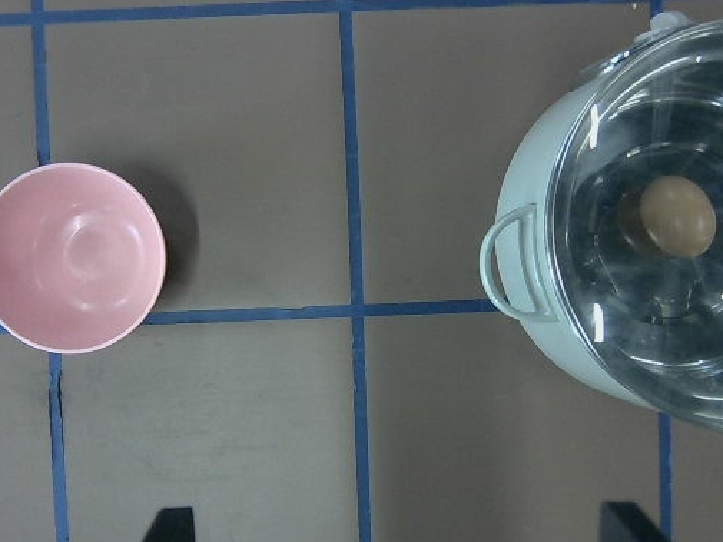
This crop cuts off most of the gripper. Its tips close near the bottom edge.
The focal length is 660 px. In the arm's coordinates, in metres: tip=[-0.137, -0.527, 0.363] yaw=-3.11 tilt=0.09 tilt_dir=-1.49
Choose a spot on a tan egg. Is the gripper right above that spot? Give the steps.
Tan egg: pixel (675, 208)
Spot straight below the gripper: (358, 349)
Error right in the picture: about 0.209 m
Error up in the picture: about 0.102 m
Picture right, in the arm's axes = (cos(yaw), sin(yaw)) = (cos(-3.11), sin(-3.11)) = (-1.000, -0.032)
Picture up, in the arm's axes = (-sin(yaw), cos(yaw)) = (0.032, -1.000)
Move = error right * picture right + error up * picture up = 0.209 * (-1.000, -0.032) + 0.102 * (0.032, -1.000) = (-0.206, -0.109) m
New position = tip + move = (-0.137, -0.527) + (-0.206, -0.109) = (-0.343, -0.636) m
Distance to move = sqrt((-0.206)^2 + (-0.109)^2) = 0.233 m
Lined up (within 0.02 m)? 0.233 >= 0.02, so no
